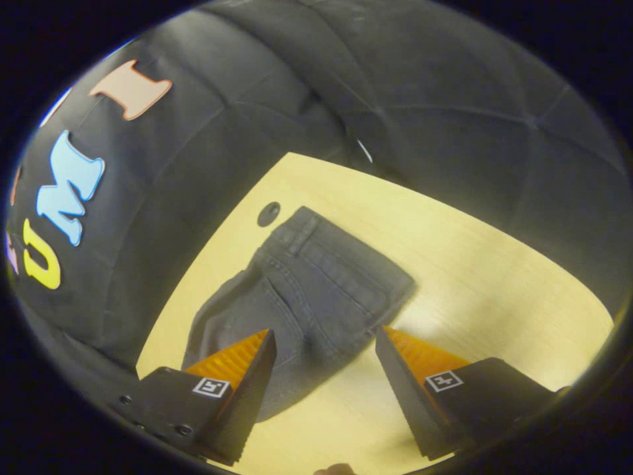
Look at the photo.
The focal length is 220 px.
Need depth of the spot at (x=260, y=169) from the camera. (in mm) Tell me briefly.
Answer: About 689 mm.
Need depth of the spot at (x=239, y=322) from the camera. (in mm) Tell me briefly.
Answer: About 248 mm.
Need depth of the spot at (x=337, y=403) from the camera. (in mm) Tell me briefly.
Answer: About 146 mm.
